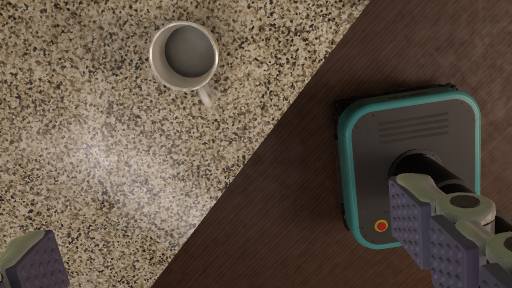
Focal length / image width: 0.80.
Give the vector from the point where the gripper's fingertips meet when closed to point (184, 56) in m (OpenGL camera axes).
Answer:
(-0.098, 0.163, -0.482)

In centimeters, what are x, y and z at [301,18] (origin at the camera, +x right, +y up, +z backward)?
(6.9, 19.0, -62.6)

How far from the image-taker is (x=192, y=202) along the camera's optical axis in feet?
2.305

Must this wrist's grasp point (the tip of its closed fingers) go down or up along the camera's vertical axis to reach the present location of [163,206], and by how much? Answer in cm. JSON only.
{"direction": "down", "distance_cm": 7.5}

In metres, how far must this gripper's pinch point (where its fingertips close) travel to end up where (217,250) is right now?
1.680

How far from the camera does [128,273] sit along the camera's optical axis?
28.96 inches

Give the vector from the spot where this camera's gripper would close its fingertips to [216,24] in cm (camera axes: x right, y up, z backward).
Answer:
(-4.9, 21.0, -47.6)

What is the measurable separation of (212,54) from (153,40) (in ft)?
0.383

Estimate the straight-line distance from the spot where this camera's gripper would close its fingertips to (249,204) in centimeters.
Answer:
158.0

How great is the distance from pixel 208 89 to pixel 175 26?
0.338 feet

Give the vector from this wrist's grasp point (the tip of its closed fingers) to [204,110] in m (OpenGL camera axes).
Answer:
(-0.071, 0.084, -0.513)

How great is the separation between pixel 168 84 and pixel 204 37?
11.5cm

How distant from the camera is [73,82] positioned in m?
0.637

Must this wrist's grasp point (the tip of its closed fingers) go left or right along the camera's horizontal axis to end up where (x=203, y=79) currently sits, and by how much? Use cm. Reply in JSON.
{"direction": "left", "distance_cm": 6.2}

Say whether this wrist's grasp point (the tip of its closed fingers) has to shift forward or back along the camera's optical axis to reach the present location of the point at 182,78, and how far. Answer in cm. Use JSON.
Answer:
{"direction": "forward", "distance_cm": 47.3}

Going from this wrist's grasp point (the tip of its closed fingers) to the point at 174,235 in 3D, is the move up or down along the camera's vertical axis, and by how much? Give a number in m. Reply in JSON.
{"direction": "down", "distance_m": 0.128}

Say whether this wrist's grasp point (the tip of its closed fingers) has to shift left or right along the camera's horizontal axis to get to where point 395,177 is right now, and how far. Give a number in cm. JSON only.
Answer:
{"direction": "right", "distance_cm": 5.8}

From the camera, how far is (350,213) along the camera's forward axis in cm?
149.1

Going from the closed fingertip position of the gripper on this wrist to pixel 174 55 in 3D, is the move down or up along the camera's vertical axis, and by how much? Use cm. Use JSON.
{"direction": "up", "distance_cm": 16.5}

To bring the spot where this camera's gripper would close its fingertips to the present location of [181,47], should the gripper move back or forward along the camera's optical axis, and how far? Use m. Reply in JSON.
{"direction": "forward", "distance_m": 0.478}
